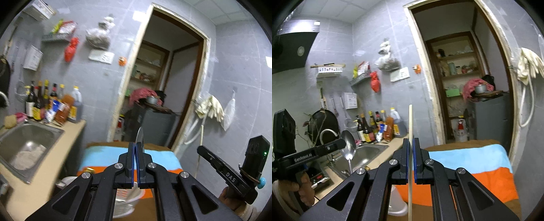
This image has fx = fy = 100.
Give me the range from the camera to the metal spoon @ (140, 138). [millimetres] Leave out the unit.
132
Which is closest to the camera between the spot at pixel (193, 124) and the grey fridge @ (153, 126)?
spot at pixel (193, 124)
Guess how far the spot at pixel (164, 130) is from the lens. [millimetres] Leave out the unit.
1410
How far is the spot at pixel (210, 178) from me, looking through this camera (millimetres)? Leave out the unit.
630
